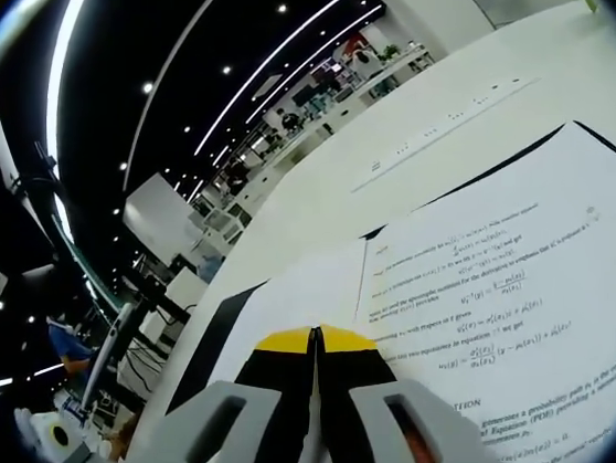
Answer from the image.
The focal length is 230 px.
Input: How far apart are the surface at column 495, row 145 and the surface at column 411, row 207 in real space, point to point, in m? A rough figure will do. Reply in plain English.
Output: distance from the surface at column 495, row 145 to the surface at column 411, row 207 is roughly 0.1 metres
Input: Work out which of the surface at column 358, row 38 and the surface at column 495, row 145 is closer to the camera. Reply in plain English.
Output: Between the surface at column 495, row 145 and the surface at column 358, row 38, the nearer to the camera turns out to be the surface at column 495, row 145.
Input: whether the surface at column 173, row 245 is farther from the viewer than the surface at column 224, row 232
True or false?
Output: True
